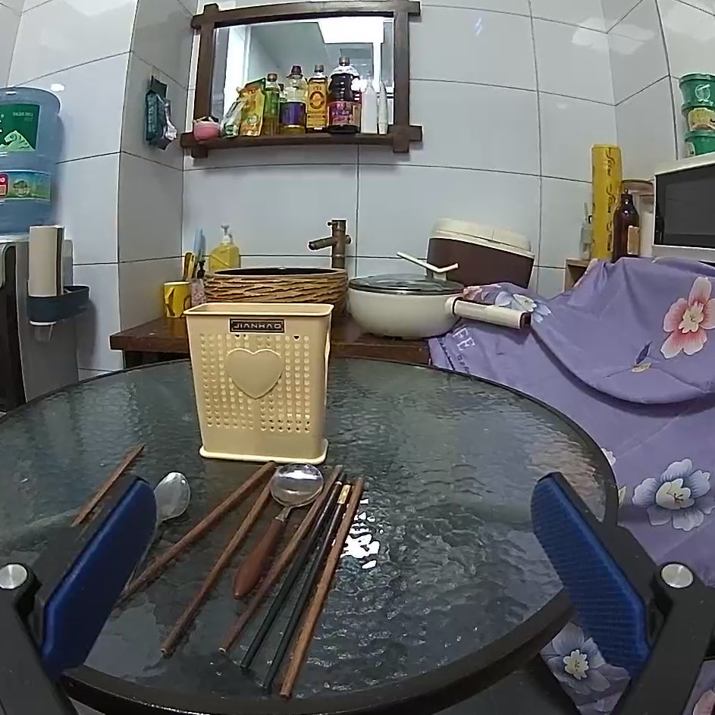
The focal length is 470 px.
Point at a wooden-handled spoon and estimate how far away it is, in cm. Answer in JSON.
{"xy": [283, 519], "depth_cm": 35.7}
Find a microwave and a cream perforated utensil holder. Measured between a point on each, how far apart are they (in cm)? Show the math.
Microwave: at (713, 205), depth ≈ 72.4 cm
Cream perforated utensil holder: at (260, 393), depth ≈ 45.5 cm
Offset in the image plane ≈ 93.5 cm
Depth offset = 72.4 - 45.5 = 26.9 cm
Straight-line distance = √(offset in the image plane² + depth offset²) = √(93.5² + 26.9²) = 97.3 cm
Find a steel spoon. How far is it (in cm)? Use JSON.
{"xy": [169, 504], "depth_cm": 35.7}
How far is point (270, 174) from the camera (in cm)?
145.1
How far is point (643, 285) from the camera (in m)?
0.90
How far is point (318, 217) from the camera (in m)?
1.47
